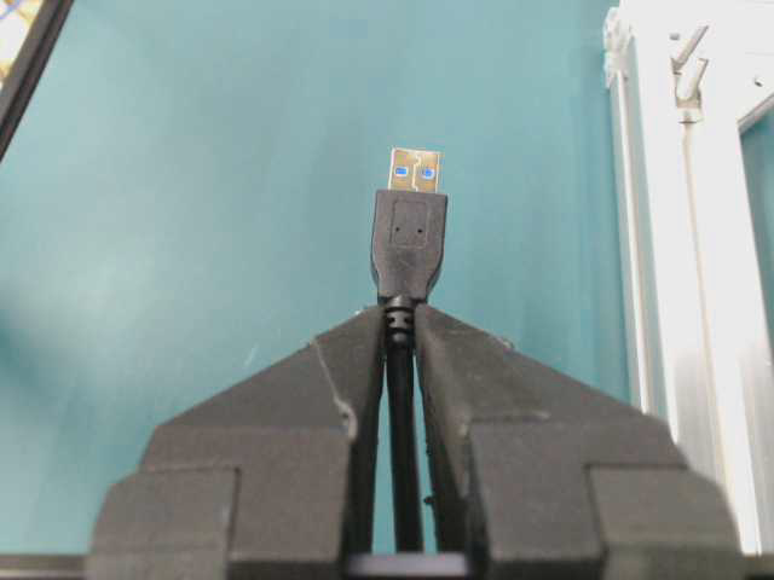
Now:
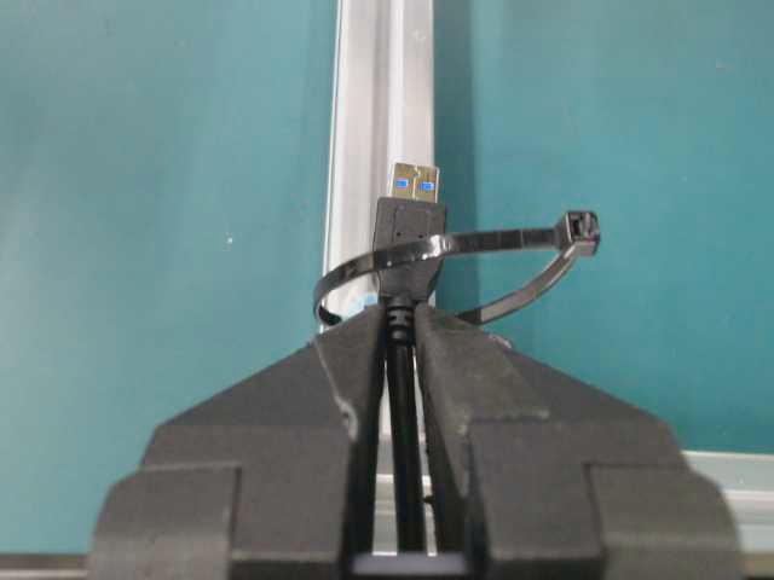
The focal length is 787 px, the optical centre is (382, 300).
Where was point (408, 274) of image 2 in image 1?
moved
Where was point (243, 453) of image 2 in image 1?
on the gripper
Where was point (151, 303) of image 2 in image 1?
out of view
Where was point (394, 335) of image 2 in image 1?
moved
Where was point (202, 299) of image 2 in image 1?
out of view
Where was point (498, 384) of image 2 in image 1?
on the gripper
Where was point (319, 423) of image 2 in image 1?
on the gripper
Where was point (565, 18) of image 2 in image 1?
out of view
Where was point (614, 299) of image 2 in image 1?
out of view
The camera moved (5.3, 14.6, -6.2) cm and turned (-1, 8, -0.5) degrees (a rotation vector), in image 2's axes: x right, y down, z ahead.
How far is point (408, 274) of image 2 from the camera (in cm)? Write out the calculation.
Match in image 1: it moved, so can't triangulate
Depth by eye ≈ 16.4 cm
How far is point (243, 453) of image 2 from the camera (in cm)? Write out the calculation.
Match in image 1: it moves with the camera, so can't triangulate
Depth by eye ≈ 7.5 cm
